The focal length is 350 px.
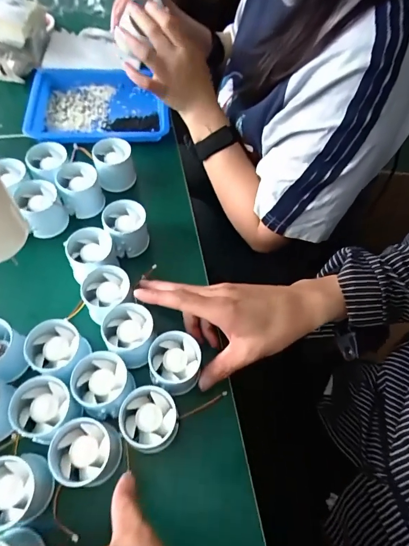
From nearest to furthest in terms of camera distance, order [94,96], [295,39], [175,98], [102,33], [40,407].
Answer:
[40,407]
[295,39]
[175,98]
[94,96]
[102,33]

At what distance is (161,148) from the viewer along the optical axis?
0.595m

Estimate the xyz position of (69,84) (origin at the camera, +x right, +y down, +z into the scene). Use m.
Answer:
(-0.238, -0.332, 0.614)

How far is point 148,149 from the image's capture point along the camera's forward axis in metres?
0.582

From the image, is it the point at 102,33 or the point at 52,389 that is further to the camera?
the point at 102,33

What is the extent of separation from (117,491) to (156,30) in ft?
1.561

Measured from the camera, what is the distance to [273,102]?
1.373ft

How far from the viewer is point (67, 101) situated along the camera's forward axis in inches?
23.28

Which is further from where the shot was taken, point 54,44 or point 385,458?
point 54,44

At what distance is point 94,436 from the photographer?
12.10 inches

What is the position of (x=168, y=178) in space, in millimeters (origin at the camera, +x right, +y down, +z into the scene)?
(-67, -177, 647)

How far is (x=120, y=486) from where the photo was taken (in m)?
0.276

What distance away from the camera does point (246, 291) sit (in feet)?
1.157

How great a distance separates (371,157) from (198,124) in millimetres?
218

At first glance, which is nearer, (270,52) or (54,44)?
(270,52)

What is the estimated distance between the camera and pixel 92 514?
12.77 inches

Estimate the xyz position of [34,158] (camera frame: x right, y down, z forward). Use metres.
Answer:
(-0.232, -0.156, 0.474)

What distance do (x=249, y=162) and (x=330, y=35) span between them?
17.4cm

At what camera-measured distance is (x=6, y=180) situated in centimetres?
45.9

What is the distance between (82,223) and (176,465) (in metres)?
0.327

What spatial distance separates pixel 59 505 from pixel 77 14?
911 millimetres

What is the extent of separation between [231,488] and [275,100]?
0.425m

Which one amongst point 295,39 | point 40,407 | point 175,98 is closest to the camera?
point 40,407
